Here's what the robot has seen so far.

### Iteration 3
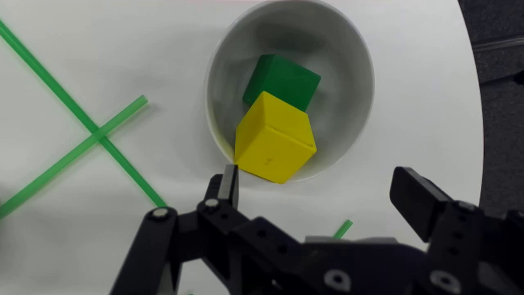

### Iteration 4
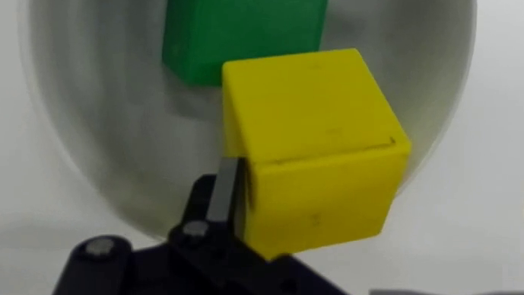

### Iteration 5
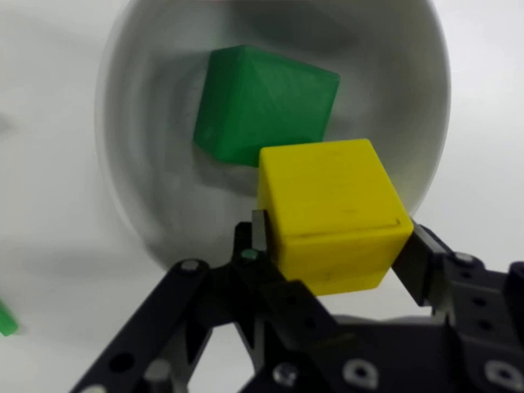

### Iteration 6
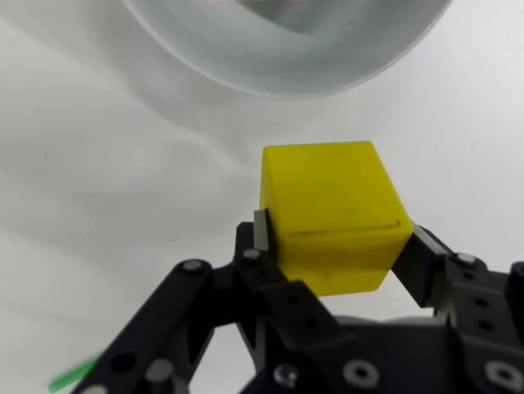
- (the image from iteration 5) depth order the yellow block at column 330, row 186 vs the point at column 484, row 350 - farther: yellow block at column 330, row 186
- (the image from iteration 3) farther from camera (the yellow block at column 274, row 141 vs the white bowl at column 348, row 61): white bowl
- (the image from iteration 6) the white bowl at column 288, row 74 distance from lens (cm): 17.7
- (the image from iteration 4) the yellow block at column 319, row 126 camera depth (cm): 15.0
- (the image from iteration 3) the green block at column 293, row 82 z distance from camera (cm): 25.3
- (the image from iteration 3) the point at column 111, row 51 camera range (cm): 26.0
